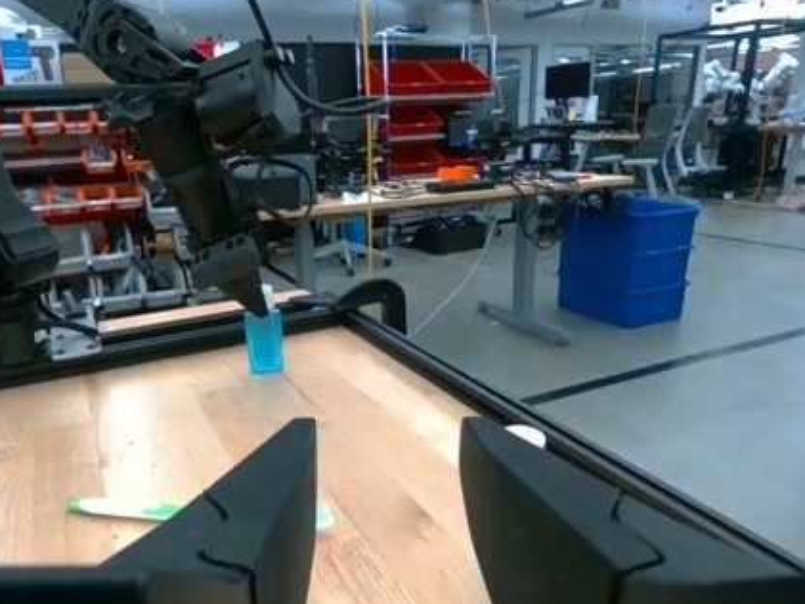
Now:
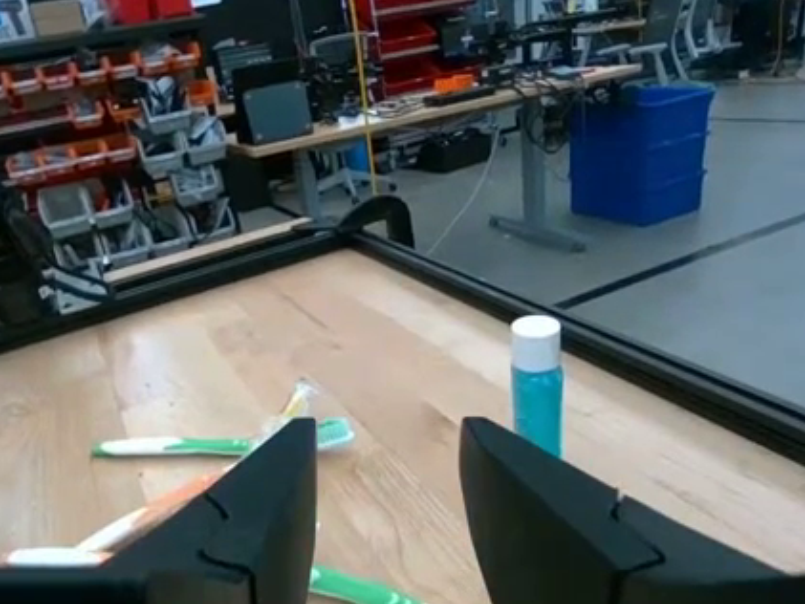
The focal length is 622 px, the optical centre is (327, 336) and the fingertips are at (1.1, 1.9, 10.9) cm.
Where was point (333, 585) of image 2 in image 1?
out of view
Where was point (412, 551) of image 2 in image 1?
out of view
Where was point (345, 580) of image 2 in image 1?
out of view
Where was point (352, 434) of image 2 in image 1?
[332, 519]
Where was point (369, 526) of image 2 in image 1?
out of view
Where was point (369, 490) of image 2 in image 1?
[344, 579]
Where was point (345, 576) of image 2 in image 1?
out of view
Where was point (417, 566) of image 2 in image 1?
out of view
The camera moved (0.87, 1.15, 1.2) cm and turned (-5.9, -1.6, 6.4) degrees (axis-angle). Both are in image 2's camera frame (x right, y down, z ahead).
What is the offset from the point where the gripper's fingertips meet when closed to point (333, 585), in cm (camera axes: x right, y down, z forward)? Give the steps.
Same point in image 1: out of view, so can't triangulate
Depth by eye: about 27.9 cm
Right of the camera = (x - centre x) * depth / focal length = (333 - 327) * 27.9 / 622 = 0.3 cm
Down from the camera = (y - centre y) * depth / focal length = (585 - 336) * 27.9 / 622 = 11.2 cm
Offset = (right, down, depth) - fingertips = (0.3, 11.2, 27.9) - (1.1, 1.9, 10.9) = (-0.8, 9.3, 17.0) cm
Between the fingers? no
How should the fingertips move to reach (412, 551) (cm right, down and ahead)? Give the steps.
Same point in image 1: out of view, so can't triangulate
Depth by eye: about 30.0 cm
Right of the camera = (x - centre x) * depth / focal length = (412 - 327) * 30.0 / 622 = 4.1 cm
Down from the camera = (y - centre y) * depth / focal length = (551 - 336) * 30.0 / 622 = 10.4 cm
Offset = (right, down, depth) - fingertips = (4.1, 10.4, 30.0) - (1.1, 1.9, 10.9) = (3.0, 8.5, 19.1) cm
Between the fingers? no
